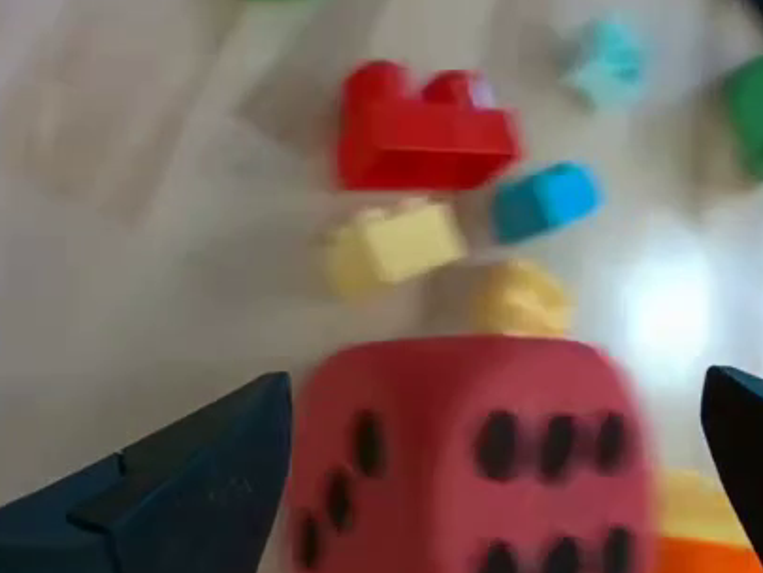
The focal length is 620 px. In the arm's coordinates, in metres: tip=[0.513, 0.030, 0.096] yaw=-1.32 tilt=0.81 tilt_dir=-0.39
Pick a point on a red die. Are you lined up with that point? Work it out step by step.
Red die: at (468, 464)
Going straight down, the gripper lands at: (419, 417)
Gap right in the image ≈ 0.010 m
Gap up in the image ≈ -0.011 m
Image right, in the arm's axes = (cos(yaw), sin(yaw)) = (cos(-1.32), sin(-1.32)) = (0.248, -0.969)
Image up, in the arm's axes = (-sin(yaw), cos(yaw)) = (0.969, 0.248)
Move = gap right × image right + gap up × image up = 0.010 × (0.248, -0.969) + (-0.011) × (0.969, 0.248) = (-0.008, -0.012) m
Goal = tip + move = (0.513, 0.030) + (-0.008, -0.012) = (0.505, 0.018) m
Length of the move = √((-0.008)² + (-0.012)²) = 0.014 m
Lined up (within 0.02 m)? 0.014 < 0.02, so yes
